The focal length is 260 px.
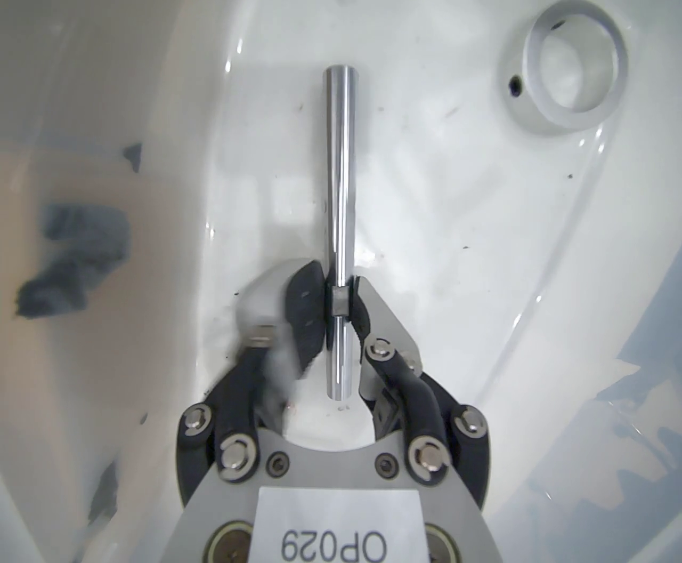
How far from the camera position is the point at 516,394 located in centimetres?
14.9

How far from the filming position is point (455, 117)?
0.329 feet

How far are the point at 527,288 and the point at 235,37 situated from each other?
0.554 ft

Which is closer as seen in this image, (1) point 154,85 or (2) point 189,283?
(1) point 154,85

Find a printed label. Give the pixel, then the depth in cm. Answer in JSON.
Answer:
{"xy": [327, 525], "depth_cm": 4.8}

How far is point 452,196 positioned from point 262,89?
0.09m

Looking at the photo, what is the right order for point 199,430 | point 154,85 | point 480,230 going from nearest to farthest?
point 199,430 < point 154,85 < point 480,230

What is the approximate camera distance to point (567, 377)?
14.7cm

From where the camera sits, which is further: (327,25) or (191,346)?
(191,346)

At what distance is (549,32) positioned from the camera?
0.276 ft

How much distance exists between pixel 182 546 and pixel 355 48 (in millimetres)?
153

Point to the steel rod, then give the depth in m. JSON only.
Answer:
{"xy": [341, 186], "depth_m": 0.104}

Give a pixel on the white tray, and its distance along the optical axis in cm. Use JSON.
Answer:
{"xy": [453, 240], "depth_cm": 11.7}

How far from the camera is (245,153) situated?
102mm

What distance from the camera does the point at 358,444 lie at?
0.15 metres

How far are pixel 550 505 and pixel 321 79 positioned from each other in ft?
1.12

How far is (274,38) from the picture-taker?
0.295ft

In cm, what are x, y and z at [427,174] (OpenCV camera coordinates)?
(4.1, -4.8, 10.7)

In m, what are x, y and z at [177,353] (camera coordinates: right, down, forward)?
(-0.079, 0.034, 0.129)

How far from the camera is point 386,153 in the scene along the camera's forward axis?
10.4 cm
